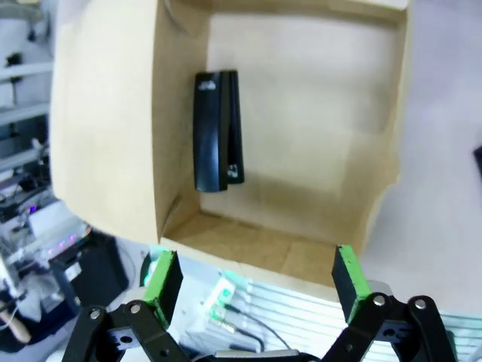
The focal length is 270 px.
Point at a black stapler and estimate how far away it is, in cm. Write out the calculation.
Position in the image: (218, 132)
Edges: (212, 72), (220, 190)
Size in pixels = √((220 - 212)² + (190 - 72)²) = 118 px
True size ≈ 10.8 cm
Depth = focal length × true size / size in pixels = 270 × 10.8 / 118 = 24.7 cm
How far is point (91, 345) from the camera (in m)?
0.073
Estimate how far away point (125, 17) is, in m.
0.182
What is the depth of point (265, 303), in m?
0.527
